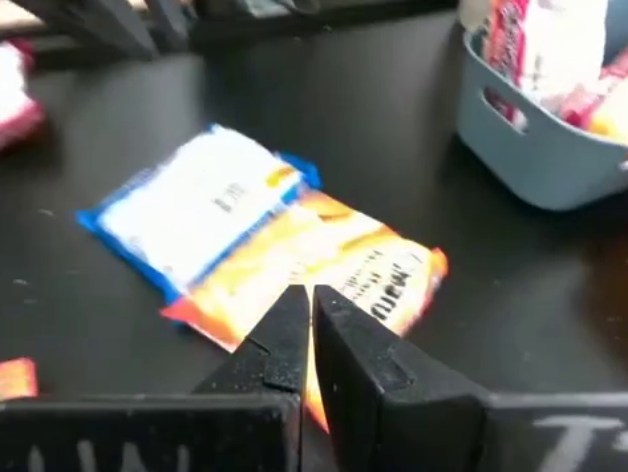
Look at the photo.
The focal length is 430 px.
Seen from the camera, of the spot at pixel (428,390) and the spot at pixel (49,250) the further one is the spot at pixel (49,250).
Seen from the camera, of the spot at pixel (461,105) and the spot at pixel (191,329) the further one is the spot at pixel (461,105).
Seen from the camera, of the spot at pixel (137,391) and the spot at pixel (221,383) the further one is the spot at pixel (137,391).
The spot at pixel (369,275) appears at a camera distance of 0.238 meters.
